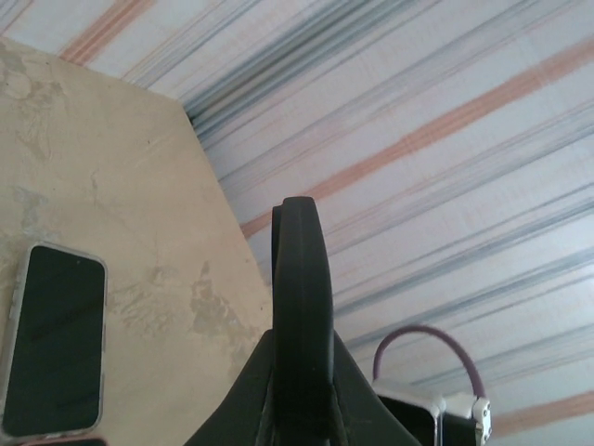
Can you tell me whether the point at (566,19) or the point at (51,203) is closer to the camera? point at (51,203)
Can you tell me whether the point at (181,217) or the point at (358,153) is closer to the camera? point at (181,217)
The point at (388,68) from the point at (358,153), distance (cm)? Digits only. 15.9
